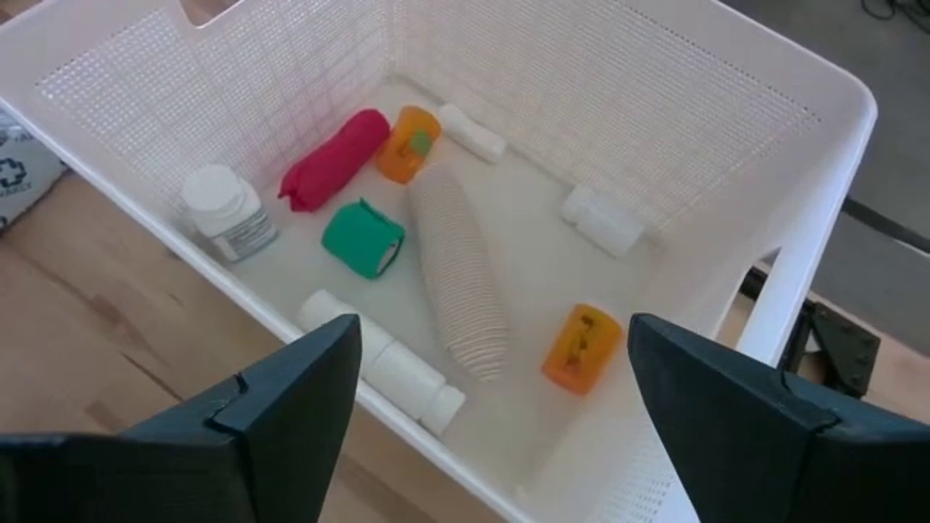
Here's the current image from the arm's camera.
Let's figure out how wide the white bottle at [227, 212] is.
roughly 0.048 metres
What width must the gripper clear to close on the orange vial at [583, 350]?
roughly 0.043 metres
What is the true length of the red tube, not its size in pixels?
roughly 0.116 metres
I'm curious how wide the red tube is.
roughly 0.038 metres
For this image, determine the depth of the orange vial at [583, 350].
roughly 0.374 metres
